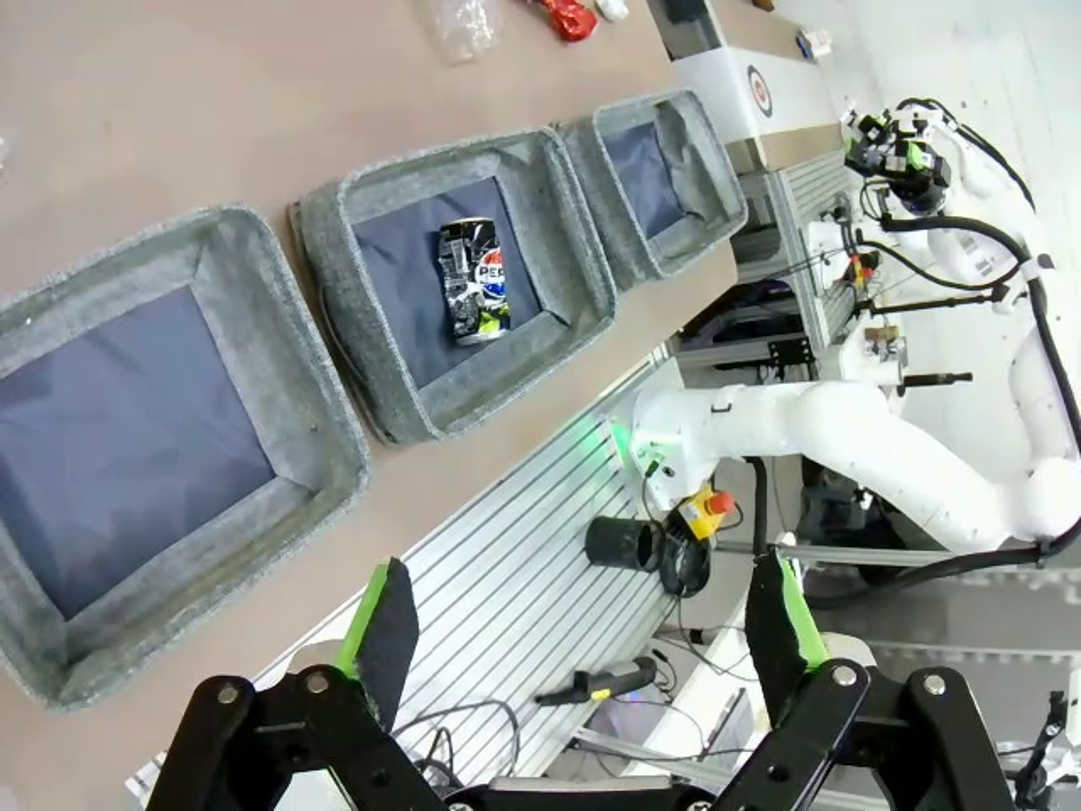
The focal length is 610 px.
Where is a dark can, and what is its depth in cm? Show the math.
Location: (470, 257)
Endpoints: (464, 221), (484, 342)
Size in the image = √((484 − 464)² + (342 − 221)²) = 123 px
True size ≈ 11.3 cm
Depth = focal length × true size ÷ size in the image = 610 × 11.3 ÷ 123 = 56.0 cm
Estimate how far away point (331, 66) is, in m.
0.472
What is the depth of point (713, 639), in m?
1.034
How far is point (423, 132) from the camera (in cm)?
55.0
